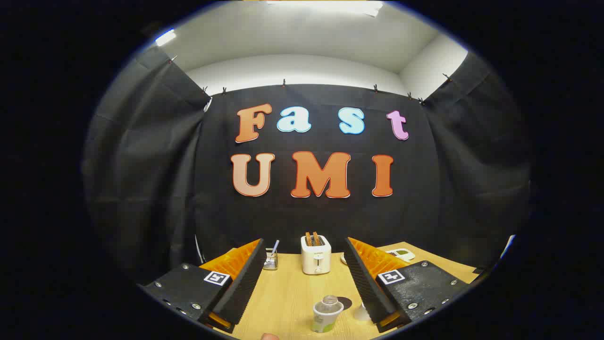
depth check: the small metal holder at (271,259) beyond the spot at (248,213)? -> no
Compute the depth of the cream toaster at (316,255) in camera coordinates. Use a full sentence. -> The distance from the camera to the cream toaster at (316,255) is 50.8 centimeters.
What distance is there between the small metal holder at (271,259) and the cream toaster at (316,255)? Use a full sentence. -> The straight-line distance between the small metal holder at (271,259) and the cream toaster at (316,255) is 21.0 centimeters.
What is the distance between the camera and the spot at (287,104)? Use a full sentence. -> Looking through the camera, the spot at (287,104) is about 88.1 centimeters away.
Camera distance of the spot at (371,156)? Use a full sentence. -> The distance from the camera to the spot at (371,156) comes out to 87.1 centimeters.
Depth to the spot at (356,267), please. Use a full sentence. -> From where the picture was taken, the spot at (356,267) is about 9.6 centimeters away.
